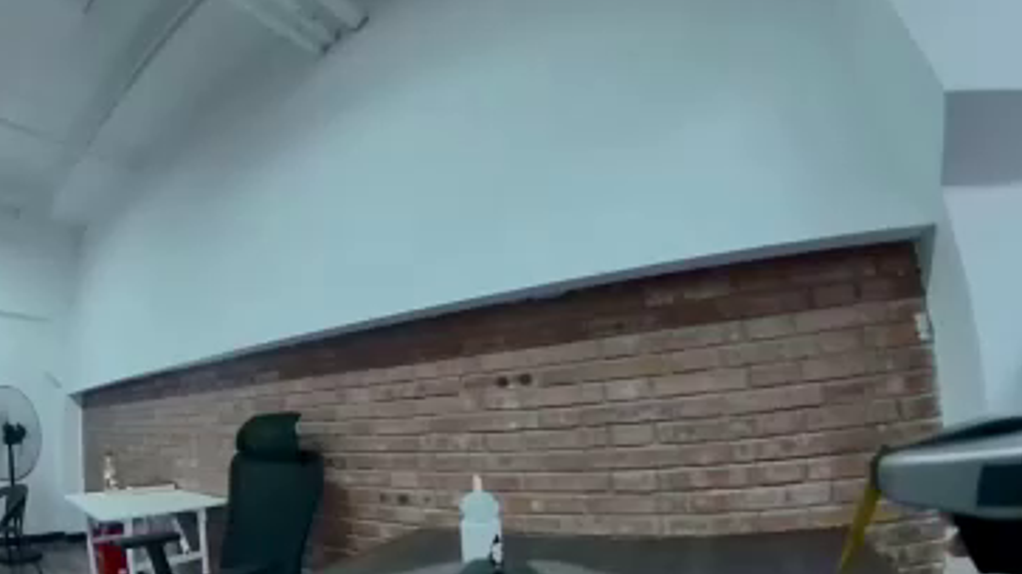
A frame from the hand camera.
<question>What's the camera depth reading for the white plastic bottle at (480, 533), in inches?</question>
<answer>33.2 in</answer>
